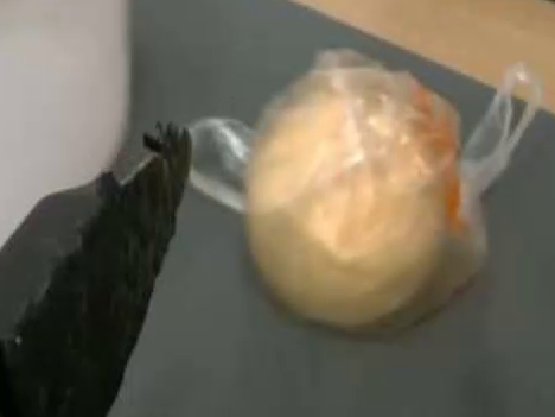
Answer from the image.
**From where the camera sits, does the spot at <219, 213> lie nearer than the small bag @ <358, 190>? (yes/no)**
No.

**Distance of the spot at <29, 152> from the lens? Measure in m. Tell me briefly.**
The range from the camera to the spot at <29, 152> is 0.241 metres.

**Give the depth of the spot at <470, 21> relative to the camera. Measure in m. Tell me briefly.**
The distance between the lens and the spot at <470, 21> is 0.383 metres.

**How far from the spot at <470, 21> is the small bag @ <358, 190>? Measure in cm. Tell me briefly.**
The Euclidean distance from the small bag @ <358, 190> to the spot at <470, 21> measures 23.8 centimetres.

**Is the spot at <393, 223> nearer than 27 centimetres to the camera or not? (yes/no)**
Yes.

